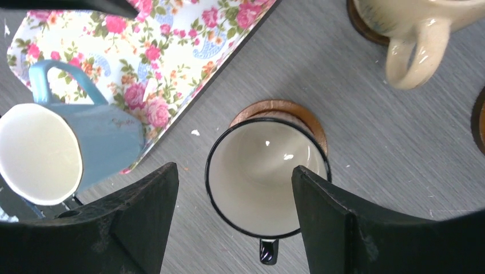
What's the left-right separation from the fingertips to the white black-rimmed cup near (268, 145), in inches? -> Estimate: 1.4in to the right.
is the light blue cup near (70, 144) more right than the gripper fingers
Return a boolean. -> False
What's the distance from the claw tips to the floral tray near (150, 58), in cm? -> Distance is 19.6cm.
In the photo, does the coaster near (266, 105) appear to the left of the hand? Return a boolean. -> False
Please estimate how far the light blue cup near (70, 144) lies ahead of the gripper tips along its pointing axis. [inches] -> 1.5in forward.
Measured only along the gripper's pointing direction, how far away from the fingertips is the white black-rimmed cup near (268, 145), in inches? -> Roughly 3.4in.
